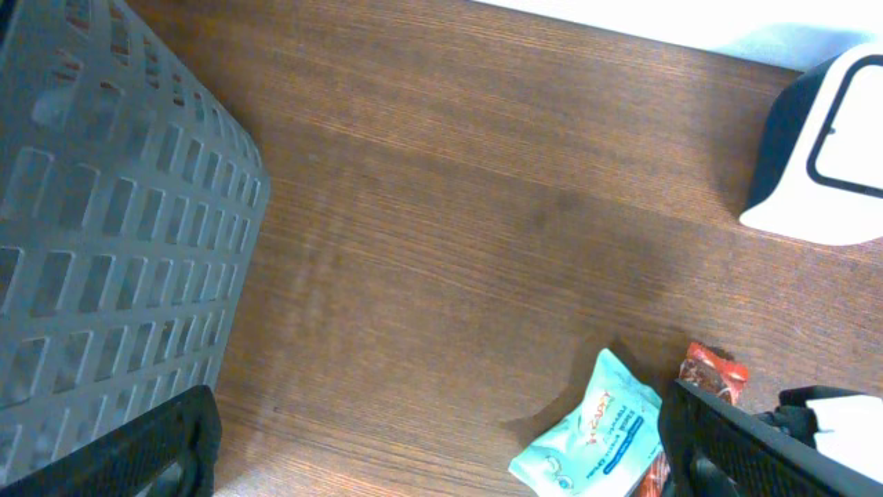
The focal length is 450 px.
(1) Tell me how to nudge the arm so it's aiming right at the teal pack at x=589, y=457.
Solution: To face the teal pack at x=589, y=457 head-on, the hand should translate 11.3 centimeters right and 21.9 centimeters down.
(2) How far away along the pointing direction is the teal pack at x=589, y=457 from the gripper fingertips?
Solution: Along the gripper's pointing direction, the teal pack at x=589, y=457 lies ahead of the fingertips by 16.6 centimeters.
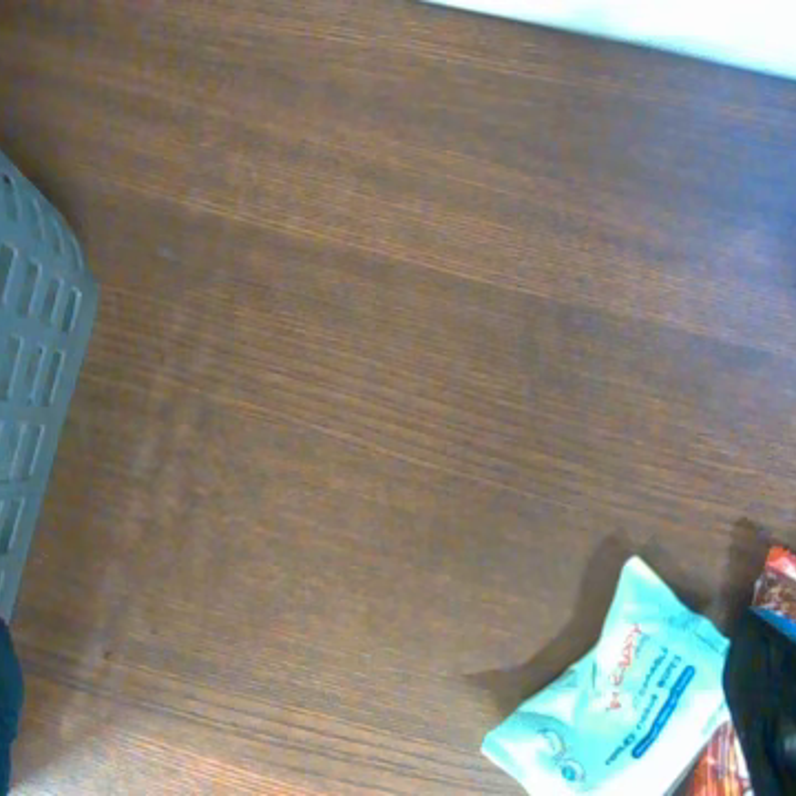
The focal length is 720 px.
(3) Tell me how to nudge the arm so it's aiming right at the teal pack at x=609, y=730.
Solution: To face the teal pack at x=609, y=730 head-on, the hand should translate 11.1 centimeters right and 21.9 centimeters down.
(4) How far away along the pointing direction is the teal pack at x=609, y=730 from the gripper fingertips?
Solution: Along the gripper's pointing direction, the teal pack at x=609, y=730 lies ahead of the fingertips by 16.7 centimeters.
